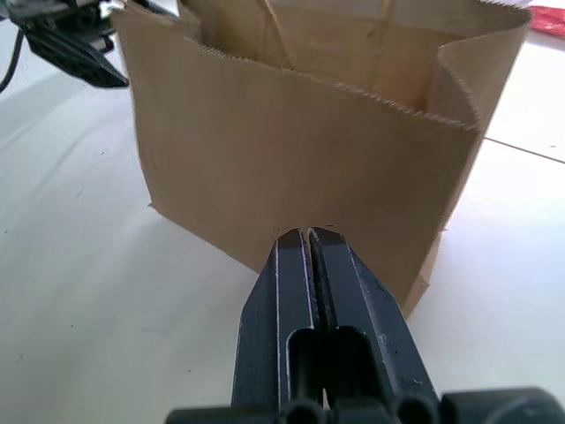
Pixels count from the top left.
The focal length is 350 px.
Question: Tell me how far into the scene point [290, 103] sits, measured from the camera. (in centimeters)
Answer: roughly 12.2 cm

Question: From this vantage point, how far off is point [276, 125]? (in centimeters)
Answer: roughly 13.1 cm

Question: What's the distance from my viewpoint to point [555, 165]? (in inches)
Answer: roughly 10.9 in

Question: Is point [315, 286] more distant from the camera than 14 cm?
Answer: nope

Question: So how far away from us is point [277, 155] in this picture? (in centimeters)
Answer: roughly 13.8 cm

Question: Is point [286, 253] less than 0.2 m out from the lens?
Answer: yep

